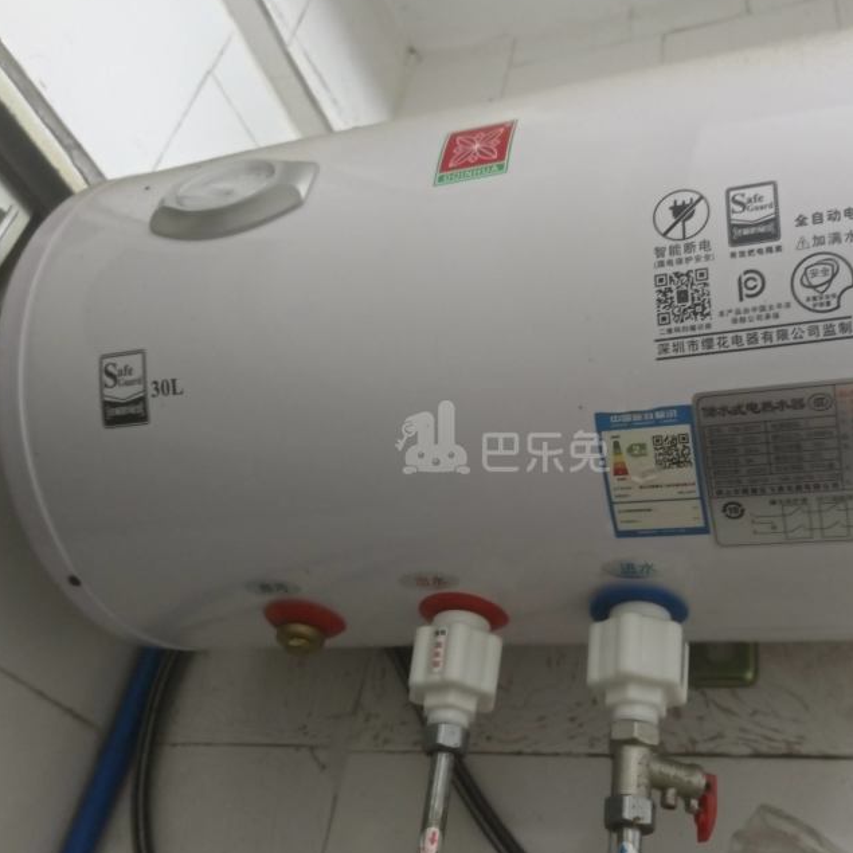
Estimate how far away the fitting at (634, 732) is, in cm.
48.1
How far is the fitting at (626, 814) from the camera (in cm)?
45.6
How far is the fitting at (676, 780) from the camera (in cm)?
47.1
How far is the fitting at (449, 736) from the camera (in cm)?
51.1
